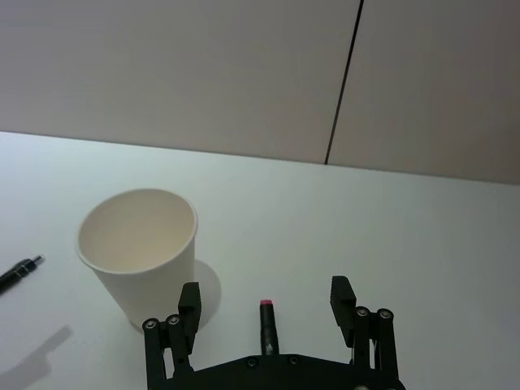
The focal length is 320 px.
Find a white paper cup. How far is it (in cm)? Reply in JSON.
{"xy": [136, 240], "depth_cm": 29.2}
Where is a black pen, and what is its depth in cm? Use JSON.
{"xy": [26, 266], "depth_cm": 33.7}
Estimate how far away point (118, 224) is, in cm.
27.4
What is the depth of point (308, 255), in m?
0.383
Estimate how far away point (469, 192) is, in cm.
47.0
